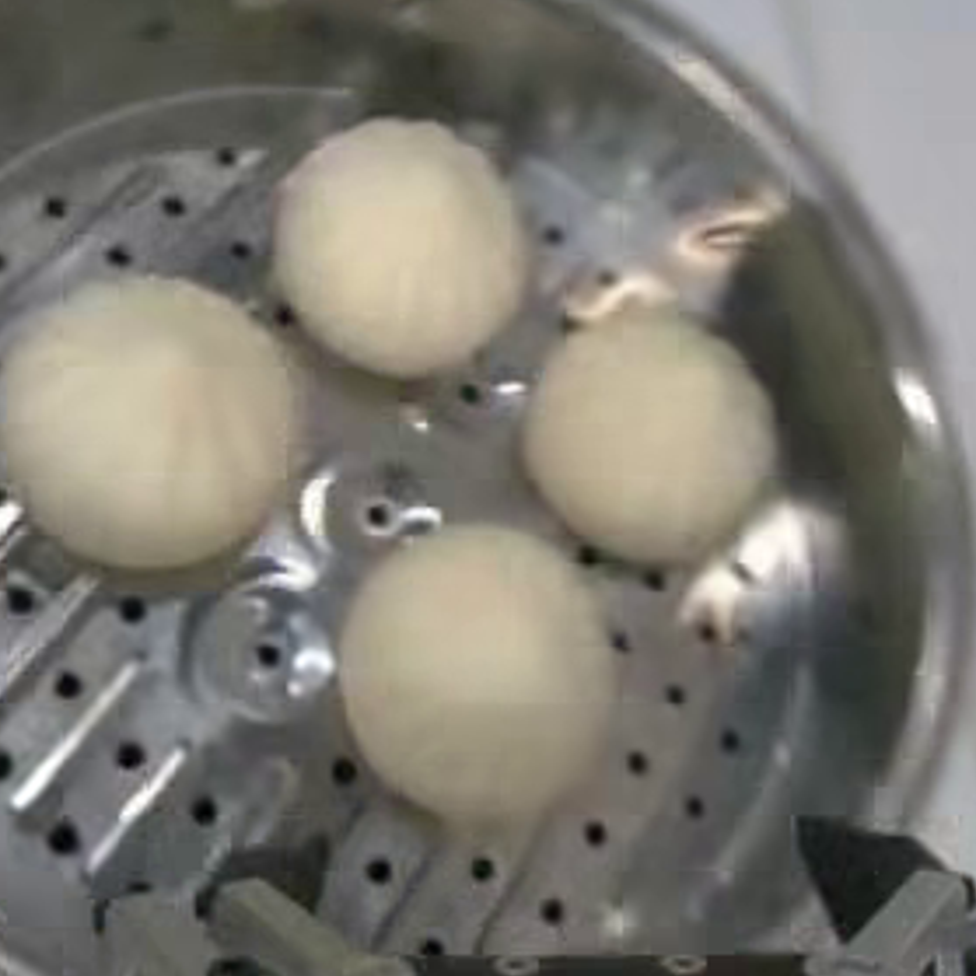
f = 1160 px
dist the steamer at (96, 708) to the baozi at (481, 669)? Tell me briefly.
Straight line: 9.7 cm.

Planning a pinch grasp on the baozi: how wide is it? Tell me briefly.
6.8 cm, roughly.

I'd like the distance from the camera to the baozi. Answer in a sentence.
The camera is 26.7 cm from the baozi.

